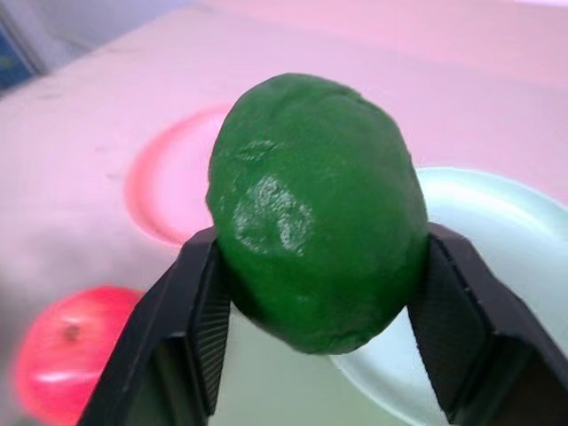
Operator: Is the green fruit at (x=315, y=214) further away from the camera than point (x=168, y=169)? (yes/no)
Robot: no
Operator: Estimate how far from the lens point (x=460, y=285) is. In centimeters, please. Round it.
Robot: 7
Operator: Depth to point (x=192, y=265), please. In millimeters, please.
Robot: 71
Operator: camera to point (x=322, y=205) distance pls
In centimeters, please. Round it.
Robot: 7
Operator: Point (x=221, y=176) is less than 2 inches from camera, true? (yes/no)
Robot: no
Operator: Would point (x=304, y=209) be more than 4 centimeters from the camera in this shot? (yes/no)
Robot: yes
